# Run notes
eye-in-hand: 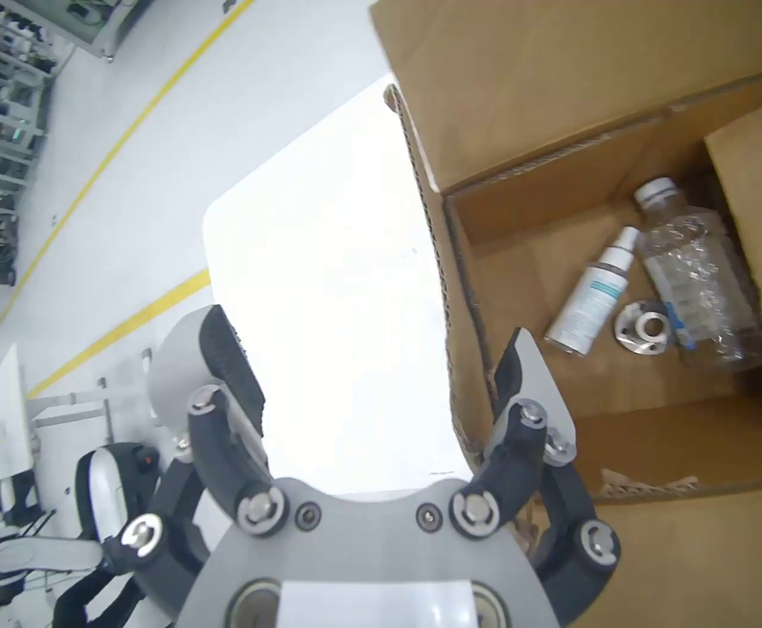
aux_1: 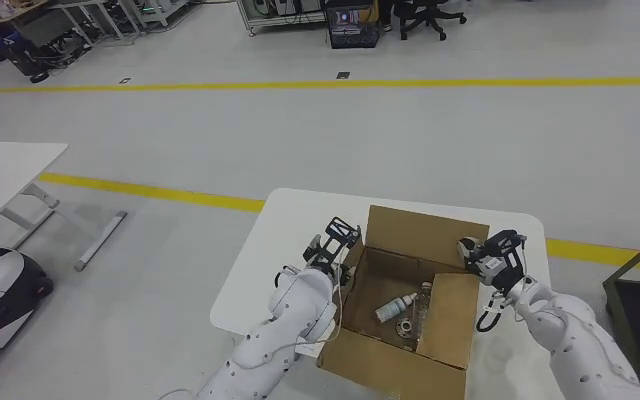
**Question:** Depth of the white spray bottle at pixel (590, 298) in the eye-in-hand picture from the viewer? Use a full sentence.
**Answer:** The white spray bottle at pixel (590, 298) in the eye-in-hand picture has a depth from the camera of 27.4cm.

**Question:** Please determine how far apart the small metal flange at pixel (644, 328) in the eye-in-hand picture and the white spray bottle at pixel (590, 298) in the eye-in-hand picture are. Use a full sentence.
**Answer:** The distance of the small metal flange at pixel (644, 328) in the eye-in-hand picture from the white spray bottle at pixel (590, 298) in the eye-in-hand picture is about 7.0cm.

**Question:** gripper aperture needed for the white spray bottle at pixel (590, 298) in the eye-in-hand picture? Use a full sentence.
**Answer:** The width across the white spray bottle at pixel (590, 298) in the eye-in-hand picture works out to 4.0cm.

